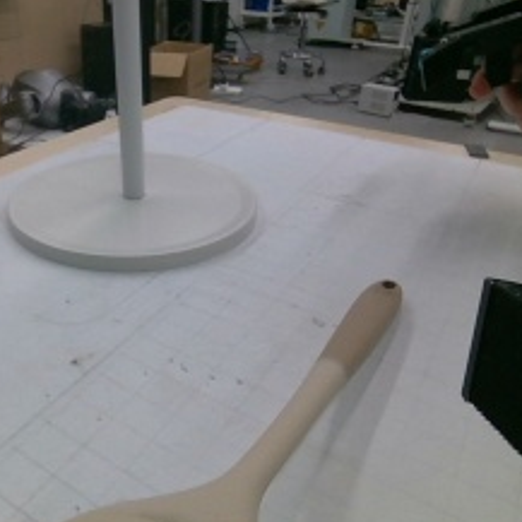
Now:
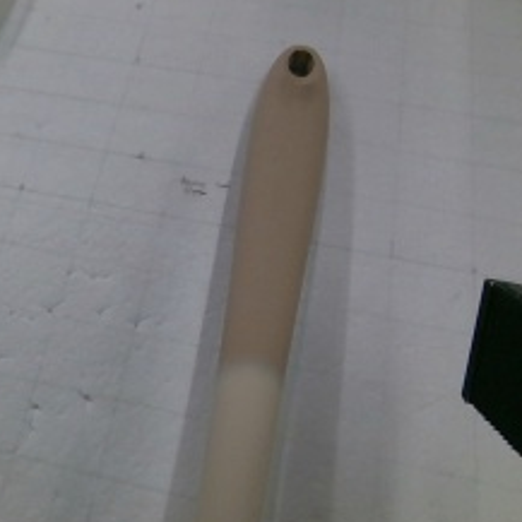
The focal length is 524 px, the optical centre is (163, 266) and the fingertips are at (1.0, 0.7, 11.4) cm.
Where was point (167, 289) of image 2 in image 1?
[294, 355]
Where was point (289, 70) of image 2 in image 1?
[382, 286]
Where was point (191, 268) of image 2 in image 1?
[308, 350]
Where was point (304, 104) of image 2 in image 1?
[386, 297]
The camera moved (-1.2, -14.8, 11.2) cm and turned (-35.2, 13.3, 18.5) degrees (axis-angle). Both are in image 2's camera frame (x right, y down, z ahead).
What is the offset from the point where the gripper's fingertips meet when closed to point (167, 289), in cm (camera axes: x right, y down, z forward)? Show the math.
Same point in image 1: (294, 355)
Lens distortion: small
Corrected for the turn = (294, 355) rotated by (35.2, -13.3, -18.5) degrees = (142, -9)
Parallax in y = -9 - 289 = -298 px
Pixels from centre = -9 - 266 = -275 px
Depth = (focal length * move down - pixels from centre * move ahead) / parallax = (524 * (-14.8) - (-275) * 11.2) / (-298) = (-7755.2 - (-3080)) / (-298) = -4675.2 / (-298) = 15.7 cm
Right of the camera = (x - centre x) * depth / focal length = (167 - 163) * 15.7 / 524 = 0.1 cm
Down from the camera = (y - centre y) * depth / focal length = (289 - 266) * 15.7 / 524 = 0.7 cm
From the fingertips = (right, down, depth) - fingertips = (0.1, 0.7, 15.7) - (1.0, 0.7, 11.4) = (-0.9, 0.0, 4.3) cm
Would closing now pinch that exact spot? no
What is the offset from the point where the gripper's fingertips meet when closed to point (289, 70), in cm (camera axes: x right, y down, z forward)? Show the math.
Same point in image 1: (382, 286)
Lens distortion: small
Corrected for the turn = (382, 286) rotated by (35.2, -13.3, -18.5) degrees = (216, -126)
Parallax in y = -126 - 70 = -196 px
Pixels from centre = -126 - 266 = -392 px
Depth = (focal length * move down - pixels from centre * move ahead) / parallax = (524 * (-14.8) - (-392) * 11.2) / (-196) = (-7755.2 - (-4390.4)) / (-196) = -3364.8 / (-196) = 17.2 cm
Right of the camera = (x - centre x) * depth / focal length = (289 - 163) * 17.2 / 524 = 4.1 cm
Down from the camera = (y - centre y) * depth / focal length = (70 - 266) * 17.2 / 524 = -6.4 cm
From the fingertips = (right, down, depth) - fingertips = (4.1, -6.4, 17.2) - (1.0, 0.7, 11.4) = (3.1, -7.1, 5.8) cm
Would closing now pinch that exact spot? no
